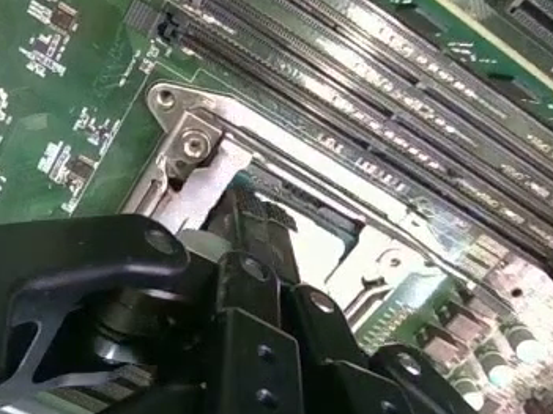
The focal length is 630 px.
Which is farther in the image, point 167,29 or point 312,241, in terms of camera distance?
point 312,241

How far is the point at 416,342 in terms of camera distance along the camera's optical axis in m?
0.210

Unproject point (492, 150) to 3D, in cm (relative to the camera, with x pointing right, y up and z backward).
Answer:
(6.0, 1.6, -18.5)

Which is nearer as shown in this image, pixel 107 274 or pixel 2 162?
pixel 107 274

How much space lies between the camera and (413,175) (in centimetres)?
18.3

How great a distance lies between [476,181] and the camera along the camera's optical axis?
7.31 inches

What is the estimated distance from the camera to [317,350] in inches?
4.20

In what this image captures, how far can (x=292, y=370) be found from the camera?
90 mm

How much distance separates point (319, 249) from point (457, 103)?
0.054 m

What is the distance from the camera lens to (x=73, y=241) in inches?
3.76

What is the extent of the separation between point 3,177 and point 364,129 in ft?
0.336

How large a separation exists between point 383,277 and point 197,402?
119 mm

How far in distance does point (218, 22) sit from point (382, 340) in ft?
0.374

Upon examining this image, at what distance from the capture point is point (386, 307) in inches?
8.03

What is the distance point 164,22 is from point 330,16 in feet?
0.137

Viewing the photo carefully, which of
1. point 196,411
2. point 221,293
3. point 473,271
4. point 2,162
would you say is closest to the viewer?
point 196,411

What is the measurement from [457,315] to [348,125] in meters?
0.072

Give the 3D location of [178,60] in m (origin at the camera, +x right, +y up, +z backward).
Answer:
(-0.026, 0.038, -0.166)

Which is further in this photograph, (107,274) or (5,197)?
(5,197)

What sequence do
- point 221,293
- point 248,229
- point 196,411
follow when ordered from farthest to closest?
point 248,229 → point 221,293 → point 196,411

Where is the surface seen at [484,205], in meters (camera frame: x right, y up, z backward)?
(0.060, 0.000, -0.191)

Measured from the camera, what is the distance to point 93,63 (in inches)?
6.43

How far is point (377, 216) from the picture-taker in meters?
0.187
